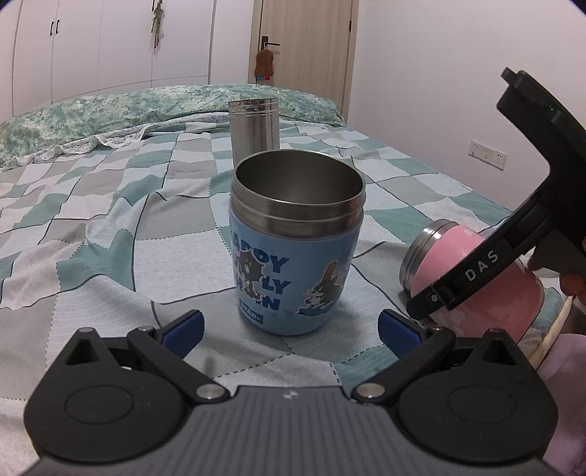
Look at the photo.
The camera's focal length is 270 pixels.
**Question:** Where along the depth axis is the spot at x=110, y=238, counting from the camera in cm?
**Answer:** 25.6

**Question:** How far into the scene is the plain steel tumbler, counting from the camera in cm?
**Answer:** 30.5

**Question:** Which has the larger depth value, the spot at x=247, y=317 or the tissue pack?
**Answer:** Not found

